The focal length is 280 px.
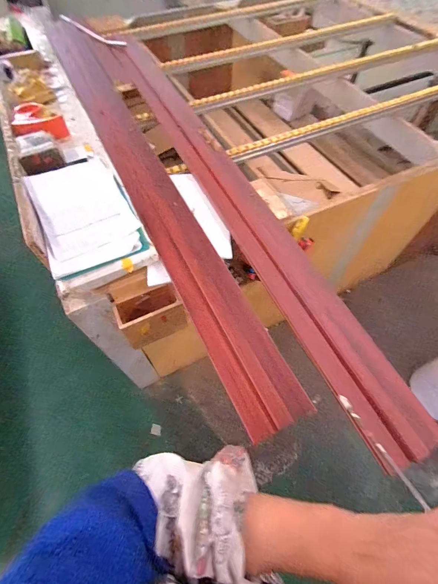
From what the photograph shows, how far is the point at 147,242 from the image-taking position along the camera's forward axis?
2.322 feet

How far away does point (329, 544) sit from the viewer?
0.781 feet

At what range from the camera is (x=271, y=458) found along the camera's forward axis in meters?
0.49

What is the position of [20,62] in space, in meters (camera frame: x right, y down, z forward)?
(-0.799, -0.923, 1.147)

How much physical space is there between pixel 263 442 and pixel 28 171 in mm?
902

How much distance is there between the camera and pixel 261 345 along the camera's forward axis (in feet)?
1.92

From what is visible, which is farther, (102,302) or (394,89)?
(394,89)

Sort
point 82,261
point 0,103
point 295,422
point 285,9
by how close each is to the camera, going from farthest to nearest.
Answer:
point 285,9 > point 0,103 > point 82,261 > point 295,422

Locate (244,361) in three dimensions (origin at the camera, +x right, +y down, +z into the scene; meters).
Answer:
(0.050, 0.138, 0.565)

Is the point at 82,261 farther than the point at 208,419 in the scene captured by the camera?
No

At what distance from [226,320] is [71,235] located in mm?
432

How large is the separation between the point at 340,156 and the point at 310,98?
627mm

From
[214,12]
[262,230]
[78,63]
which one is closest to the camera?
[262,230]

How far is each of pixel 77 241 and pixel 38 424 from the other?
1.12 meters

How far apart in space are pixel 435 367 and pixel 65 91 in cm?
198.0

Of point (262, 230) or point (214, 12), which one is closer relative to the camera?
point (262, 230)

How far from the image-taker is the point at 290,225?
2.785 feet

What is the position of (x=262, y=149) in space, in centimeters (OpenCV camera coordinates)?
(14.9, -48.6, 97.1)

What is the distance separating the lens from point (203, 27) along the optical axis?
1751 millimetres

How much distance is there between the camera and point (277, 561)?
242mm

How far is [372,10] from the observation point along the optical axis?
6.196ft

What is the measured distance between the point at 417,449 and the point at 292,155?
180.0 centimetres

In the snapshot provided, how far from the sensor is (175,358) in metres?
1.39
